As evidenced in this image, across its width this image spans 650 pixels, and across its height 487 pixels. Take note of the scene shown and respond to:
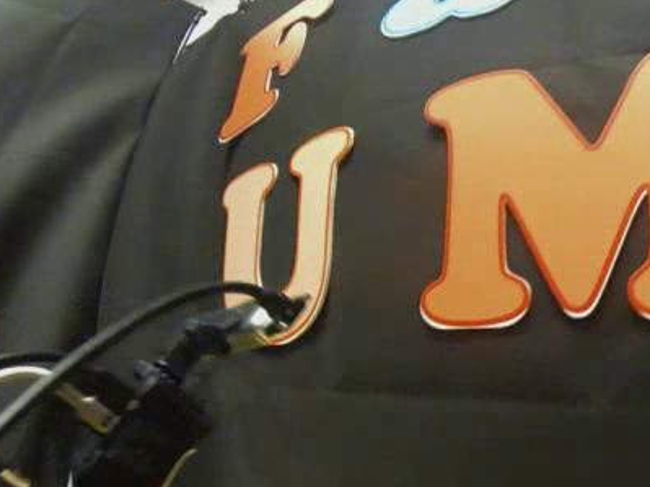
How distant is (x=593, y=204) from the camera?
41.3cm

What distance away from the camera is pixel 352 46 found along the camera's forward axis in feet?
2.480

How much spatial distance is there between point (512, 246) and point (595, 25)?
304 mm

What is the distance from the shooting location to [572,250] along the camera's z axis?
0.417 meters

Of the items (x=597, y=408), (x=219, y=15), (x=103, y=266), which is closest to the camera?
(x=597, y=408)

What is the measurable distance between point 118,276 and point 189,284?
170mm

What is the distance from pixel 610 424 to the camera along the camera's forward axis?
1.167 feet

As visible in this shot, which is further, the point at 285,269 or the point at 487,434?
the point at 285,269

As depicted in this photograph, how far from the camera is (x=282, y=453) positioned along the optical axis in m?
0.630

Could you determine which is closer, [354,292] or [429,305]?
[429,305]

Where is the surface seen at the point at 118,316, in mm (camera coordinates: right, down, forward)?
(-391, 124, 910)

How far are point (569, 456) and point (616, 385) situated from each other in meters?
0.086

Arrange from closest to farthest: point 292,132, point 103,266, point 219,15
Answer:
1. point 292,132
2. point 103,266
3. point 219,15

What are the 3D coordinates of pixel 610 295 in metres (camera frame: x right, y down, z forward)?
(0.234, 0.043, 0.383)

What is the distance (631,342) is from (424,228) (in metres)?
0.254

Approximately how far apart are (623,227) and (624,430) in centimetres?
19.8

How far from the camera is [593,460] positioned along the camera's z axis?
14.07 inches

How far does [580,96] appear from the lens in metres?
0.455

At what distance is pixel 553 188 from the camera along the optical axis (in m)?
0.446

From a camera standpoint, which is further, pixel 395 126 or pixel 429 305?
pixel 395 126

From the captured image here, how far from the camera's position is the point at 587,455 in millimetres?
363

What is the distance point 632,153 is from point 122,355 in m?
0.849

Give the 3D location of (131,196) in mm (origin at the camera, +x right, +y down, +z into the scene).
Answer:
(-395, -124, 997)
